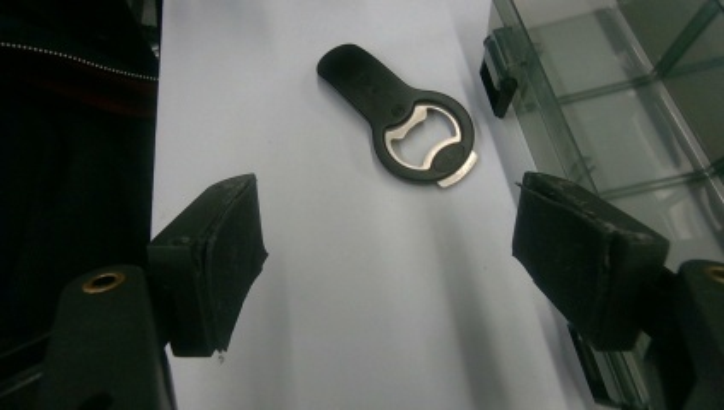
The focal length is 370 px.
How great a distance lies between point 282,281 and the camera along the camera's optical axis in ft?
0.544

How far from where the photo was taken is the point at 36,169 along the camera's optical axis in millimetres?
226

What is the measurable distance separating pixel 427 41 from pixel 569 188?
13.8 cm

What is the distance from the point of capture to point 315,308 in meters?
0.159

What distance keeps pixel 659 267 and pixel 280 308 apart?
0.134m

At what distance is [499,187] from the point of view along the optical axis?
162mm

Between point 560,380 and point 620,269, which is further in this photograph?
point 560,380

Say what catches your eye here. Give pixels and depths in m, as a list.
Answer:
- box [615,110]: 0.165 m
- opener [400,128]: 0.175 m

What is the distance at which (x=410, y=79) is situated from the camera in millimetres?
191

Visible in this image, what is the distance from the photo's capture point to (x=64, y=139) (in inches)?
9.86

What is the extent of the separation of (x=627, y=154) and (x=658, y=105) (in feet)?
0.094

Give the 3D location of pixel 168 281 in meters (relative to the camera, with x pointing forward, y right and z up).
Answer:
(0.069, -0.036, -0.014)

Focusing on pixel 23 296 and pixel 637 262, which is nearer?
pixel 637 262

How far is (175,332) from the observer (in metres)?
0.073

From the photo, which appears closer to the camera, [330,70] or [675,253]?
[675,253]

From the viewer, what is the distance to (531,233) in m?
0.094

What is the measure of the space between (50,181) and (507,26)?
0.876 feet

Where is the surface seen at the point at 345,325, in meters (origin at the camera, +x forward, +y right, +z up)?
(0.153, -0.006, -0.050)
